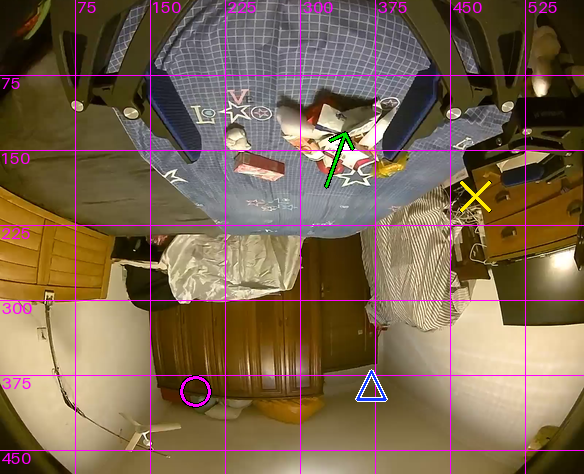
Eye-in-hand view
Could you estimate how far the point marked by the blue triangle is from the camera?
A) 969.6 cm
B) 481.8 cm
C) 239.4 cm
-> C
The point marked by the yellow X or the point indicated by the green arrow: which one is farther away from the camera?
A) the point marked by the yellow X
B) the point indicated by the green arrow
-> A
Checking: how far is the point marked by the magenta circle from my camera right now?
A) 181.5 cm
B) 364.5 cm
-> A
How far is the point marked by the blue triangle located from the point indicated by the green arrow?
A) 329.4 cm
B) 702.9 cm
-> A
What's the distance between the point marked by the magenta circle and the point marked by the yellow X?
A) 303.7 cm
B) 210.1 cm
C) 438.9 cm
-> A
